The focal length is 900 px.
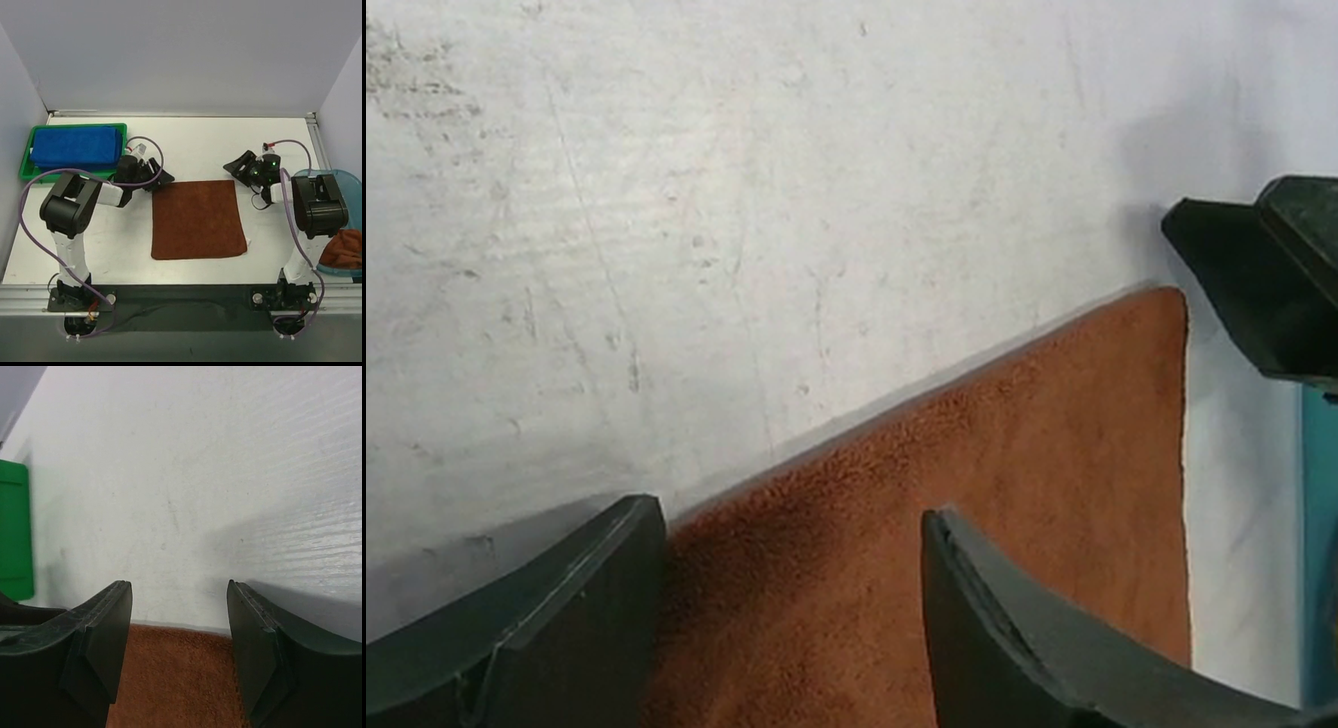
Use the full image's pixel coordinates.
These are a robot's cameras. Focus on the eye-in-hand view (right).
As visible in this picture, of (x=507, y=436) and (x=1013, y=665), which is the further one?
(x=507, y=436)

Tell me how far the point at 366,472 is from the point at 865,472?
10.6cm

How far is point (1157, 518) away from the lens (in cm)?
33.4

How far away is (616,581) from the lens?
11.8 centimetres

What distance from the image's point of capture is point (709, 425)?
166 millimetres

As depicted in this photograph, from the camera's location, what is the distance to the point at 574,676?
9.8 centimetres

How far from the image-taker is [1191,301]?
374 mm

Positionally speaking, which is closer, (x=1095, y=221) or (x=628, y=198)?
(x=628, y=198)

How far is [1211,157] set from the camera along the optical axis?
1.295ft

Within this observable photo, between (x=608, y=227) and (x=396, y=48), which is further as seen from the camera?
(x=608, y=227)

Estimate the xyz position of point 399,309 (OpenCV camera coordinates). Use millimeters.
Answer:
(-63, -8, 121)

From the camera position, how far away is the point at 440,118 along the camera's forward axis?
12.6cm

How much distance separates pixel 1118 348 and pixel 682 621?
0.652 feet

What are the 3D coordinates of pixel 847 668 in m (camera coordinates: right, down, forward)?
(-0.001, 0.067, 0.192)

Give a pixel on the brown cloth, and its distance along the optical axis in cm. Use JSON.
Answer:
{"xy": [847, 683], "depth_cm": 19.1}

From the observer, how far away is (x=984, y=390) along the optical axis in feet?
0.78

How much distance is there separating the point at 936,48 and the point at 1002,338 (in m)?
0.08

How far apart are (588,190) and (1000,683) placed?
10.3 cm
